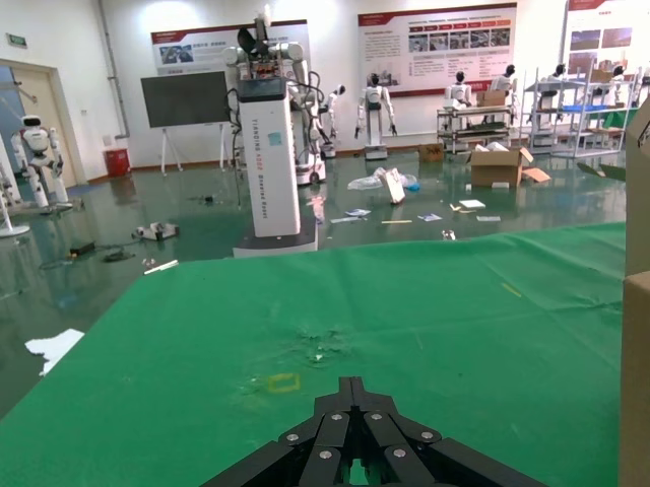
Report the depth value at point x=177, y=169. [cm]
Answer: about 660.1cm
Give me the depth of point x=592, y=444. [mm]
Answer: about 332mm
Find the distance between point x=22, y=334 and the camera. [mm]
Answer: about 2145mm
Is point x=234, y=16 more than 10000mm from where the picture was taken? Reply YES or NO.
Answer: NO
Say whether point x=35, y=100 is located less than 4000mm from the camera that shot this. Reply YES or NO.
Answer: NO
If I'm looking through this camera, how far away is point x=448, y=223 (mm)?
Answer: about 3400mm
